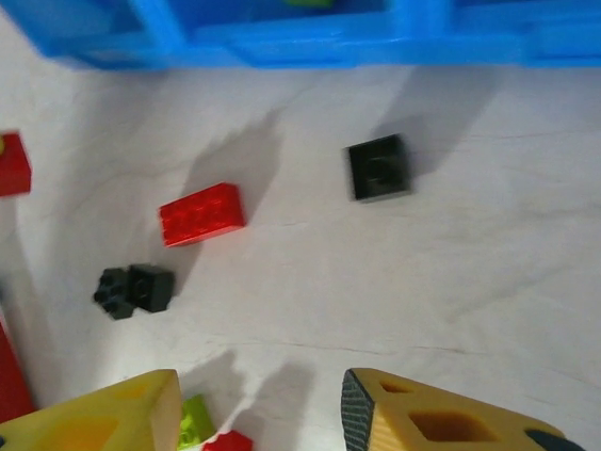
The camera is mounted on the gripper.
How far forward along the gripper's pointing direction does the red lego at (x=200, y=213) sit relative to the gripper's fingertips in centimeters? Just the number.

20.6

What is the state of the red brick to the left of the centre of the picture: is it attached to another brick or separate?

Separate from other bricks

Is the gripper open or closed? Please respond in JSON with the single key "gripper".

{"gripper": "open"}

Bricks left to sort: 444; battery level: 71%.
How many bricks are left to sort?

There are 444 bricks left to sort.

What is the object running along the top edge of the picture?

It is a blue plastic container with divided compartments.

